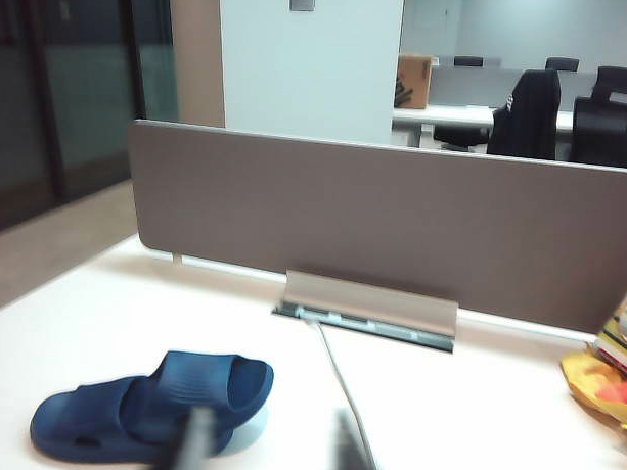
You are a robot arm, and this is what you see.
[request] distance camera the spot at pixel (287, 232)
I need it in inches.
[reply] 40.6 in
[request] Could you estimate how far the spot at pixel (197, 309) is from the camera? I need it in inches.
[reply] 38.6 in
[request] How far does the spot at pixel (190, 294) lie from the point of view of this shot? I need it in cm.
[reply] 103.5 cm
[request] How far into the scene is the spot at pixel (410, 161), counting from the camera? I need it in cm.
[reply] 88.1 cm
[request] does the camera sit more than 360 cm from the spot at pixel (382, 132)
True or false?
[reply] false
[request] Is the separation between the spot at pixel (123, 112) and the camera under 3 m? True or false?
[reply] false
